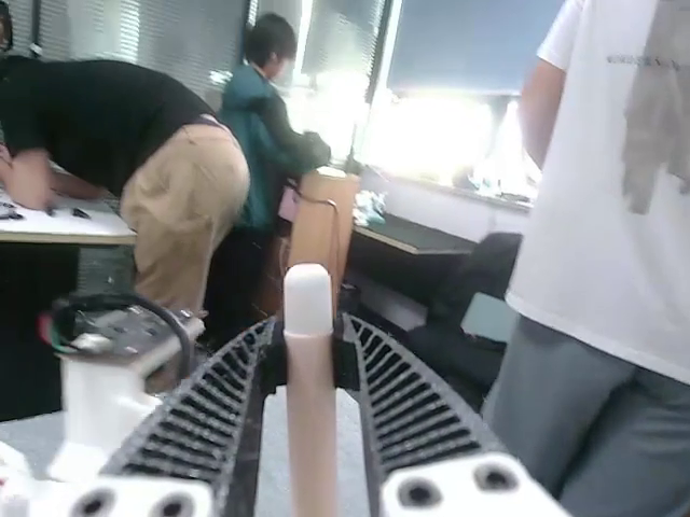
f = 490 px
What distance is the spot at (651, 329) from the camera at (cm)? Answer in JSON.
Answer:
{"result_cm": 60.4}
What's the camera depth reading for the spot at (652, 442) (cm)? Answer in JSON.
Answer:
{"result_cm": 63.3}
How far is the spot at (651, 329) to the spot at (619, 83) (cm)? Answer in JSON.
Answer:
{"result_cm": 30.3}
